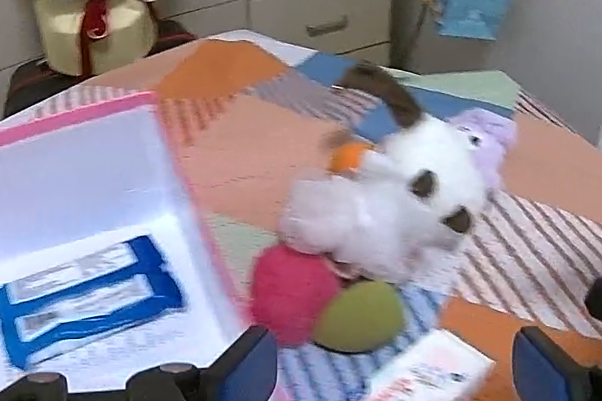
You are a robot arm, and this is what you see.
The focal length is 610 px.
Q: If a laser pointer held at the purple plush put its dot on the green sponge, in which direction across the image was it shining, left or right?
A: left
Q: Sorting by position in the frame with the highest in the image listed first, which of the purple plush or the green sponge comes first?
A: the purple plush
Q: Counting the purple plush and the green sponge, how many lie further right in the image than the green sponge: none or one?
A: one
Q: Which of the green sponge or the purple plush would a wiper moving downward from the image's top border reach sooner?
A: the purple plush
